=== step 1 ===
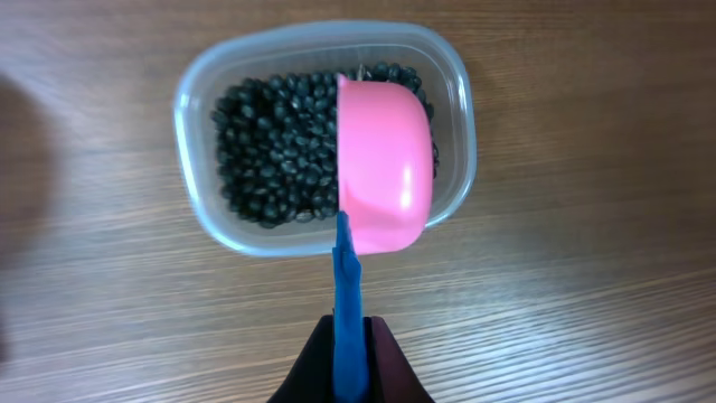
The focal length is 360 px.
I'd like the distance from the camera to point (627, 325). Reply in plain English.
From the viewpoint of this photo, point (627, 325) is 330 millimetres away.
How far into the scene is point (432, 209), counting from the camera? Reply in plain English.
Point (432, 209) is at a depth of 215 millimetres.
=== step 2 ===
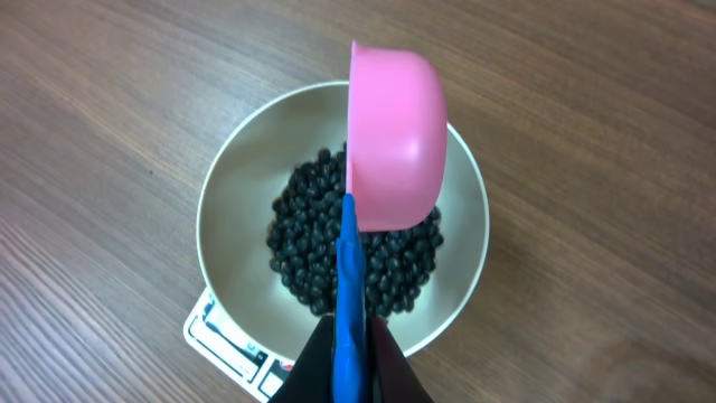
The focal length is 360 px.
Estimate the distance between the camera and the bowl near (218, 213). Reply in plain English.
The z-distance from the camera to the bowl near (218, 213) is 228 millimetres.
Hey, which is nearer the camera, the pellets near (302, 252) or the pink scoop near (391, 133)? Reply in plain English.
Of the pellets near (302, 252) and the pink scoop near (391, 133), the camera is closer to the pink scoop.
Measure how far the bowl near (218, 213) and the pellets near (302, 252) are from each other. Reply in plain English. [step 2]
The distance from the bowl near (218, 213) to the pellets near (302, 252) is 64 millimetres.
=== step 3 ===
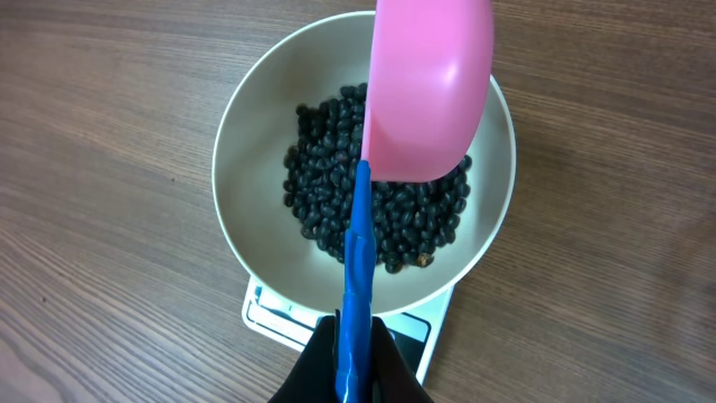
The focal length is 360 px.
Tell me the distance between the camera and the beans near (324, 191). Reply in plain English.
In this image, the depth of the beans near (324, 191) is roughly 241 millimetres.
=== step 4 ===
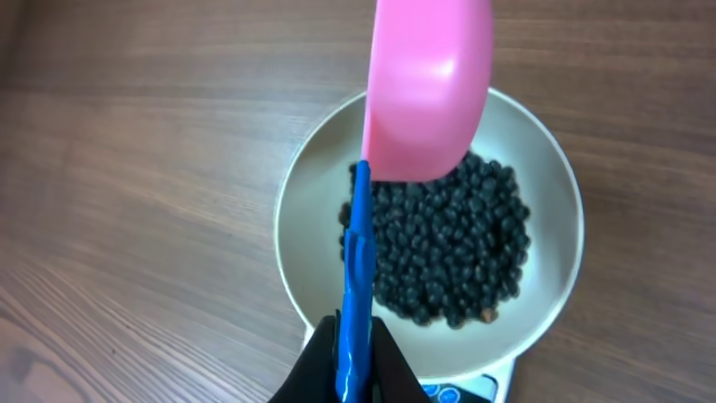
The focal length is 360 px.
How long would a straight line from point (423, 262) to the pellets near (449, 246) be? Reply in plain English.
From point (423, 262) to the pellets near (449, 246) it is 19 millimetres.
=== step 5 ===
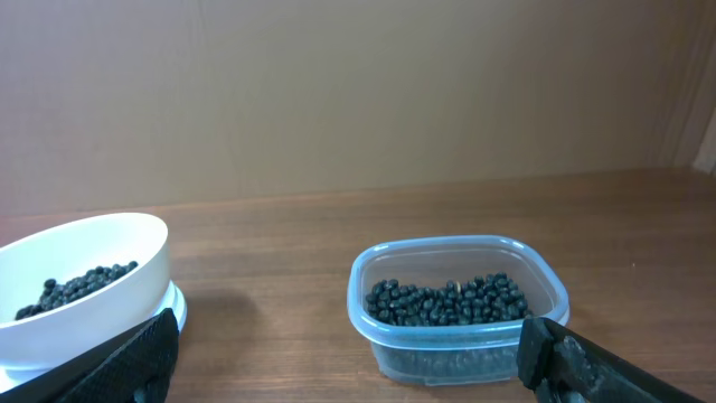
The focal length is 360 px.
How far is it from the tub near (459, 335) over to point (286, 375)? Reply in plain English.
Measured point to point, the tub near (459, 335) and point (286, 375) are 156 millimetres apart.
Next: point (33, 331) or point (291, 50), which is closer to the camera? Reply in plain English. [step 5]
When point (33, 331) and point (291, 50) are compared by distance to the camera, the closer is point (33, 331).
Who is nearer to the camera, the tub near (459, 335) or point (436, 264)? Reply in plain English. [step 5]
Of the tub near (459, 335) and point (436, 264), the camera is closer to the tub near (459, 335).
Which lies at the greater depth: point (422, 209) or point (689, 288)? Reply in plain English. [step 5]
Between point (422, 209) and point (689, 288), the one lying at greater depth is point (422, 209).
